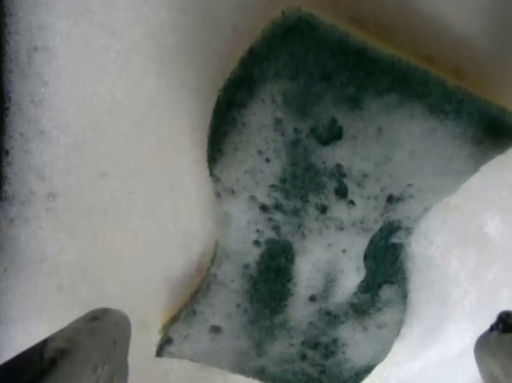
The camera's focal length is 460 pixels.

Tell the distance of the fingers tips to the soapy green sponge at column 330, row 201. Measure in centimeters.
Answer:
4.2 centimeters.
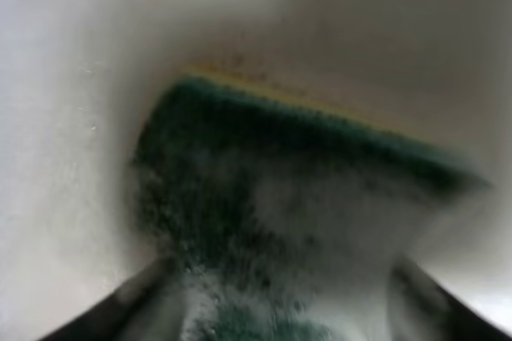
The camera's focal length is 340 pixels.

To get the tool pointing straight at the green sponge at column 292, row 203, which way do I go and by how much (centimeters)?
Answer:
Right 0.3 centimeters and up 2.3 centimeters.
